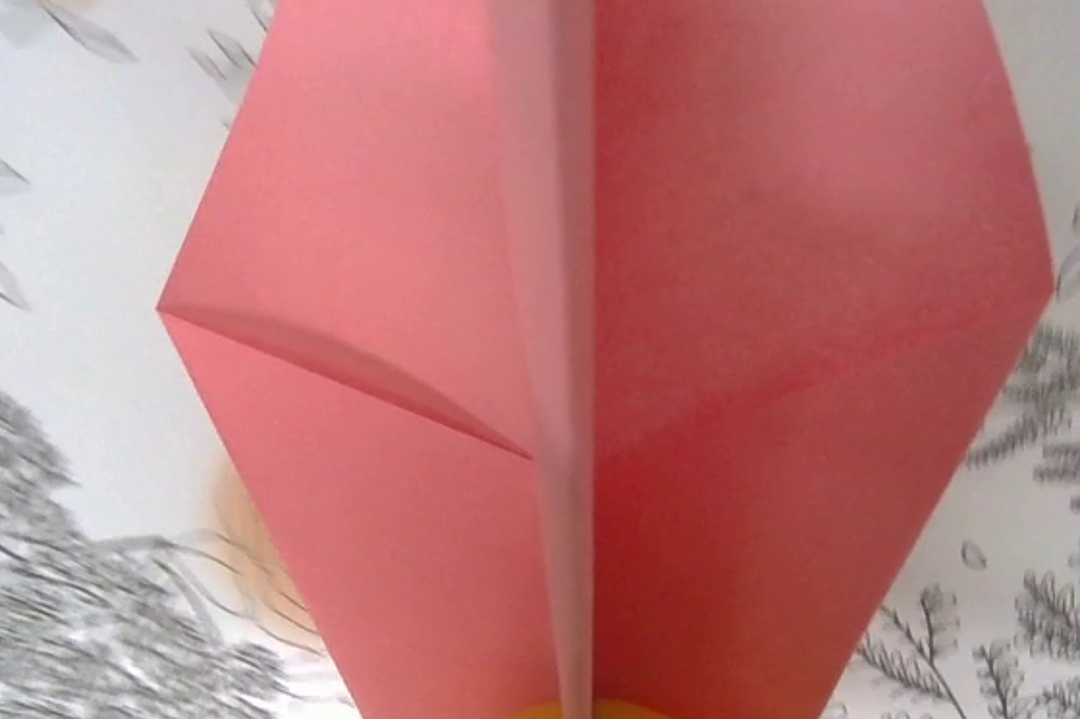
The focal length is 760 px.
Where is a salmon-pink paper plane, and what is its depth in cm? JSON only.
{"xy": [602, 315], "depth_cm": 9.2}
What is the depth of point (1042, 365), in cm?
10.8
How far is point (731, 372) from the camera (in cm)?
9.3
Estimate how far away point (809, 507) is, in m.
0.10
